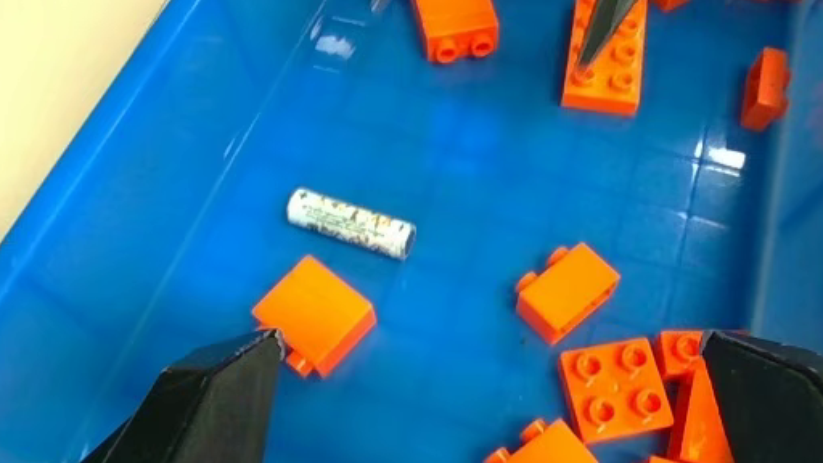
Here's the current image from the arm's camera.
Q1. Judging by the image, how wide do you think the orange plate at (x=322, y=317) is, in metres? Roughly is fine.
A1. 0.03m

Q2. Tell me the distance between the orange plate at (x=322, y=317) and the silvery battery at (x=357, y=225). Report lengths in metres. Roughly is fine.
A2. Close to 0.03m.

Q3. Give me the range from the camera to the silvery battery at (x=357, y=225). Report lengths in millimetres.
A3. That's 211mm.

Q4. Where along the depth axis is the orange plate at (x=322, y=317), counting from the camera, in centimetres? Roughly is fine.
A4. Estimated at 20cm.

